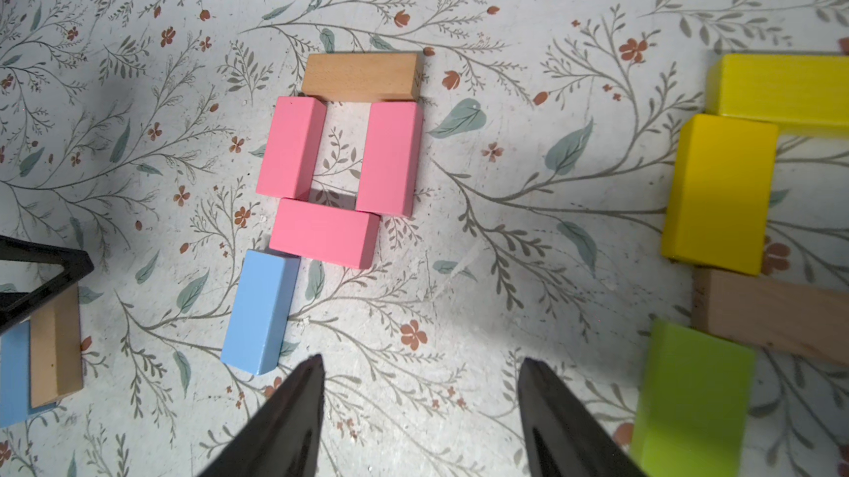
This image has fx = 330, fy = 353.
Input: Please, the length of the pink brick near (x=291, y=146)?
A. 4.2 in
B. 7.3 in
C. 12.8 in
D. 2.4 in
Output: D
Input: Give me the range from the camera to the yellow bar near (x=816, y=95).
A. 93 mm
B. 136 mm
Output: B
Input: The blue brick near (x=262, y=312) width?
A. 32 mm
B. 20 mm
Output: A
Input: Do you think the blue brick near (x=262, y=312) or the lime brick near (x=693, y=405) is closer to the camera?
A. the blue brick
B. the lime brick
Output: B
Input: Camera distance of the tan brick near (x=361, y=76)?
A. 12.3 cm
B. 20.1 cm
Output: B
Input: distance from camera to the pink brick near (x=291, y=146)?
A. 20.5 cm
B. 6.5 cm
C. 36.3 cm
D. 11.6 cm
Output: A
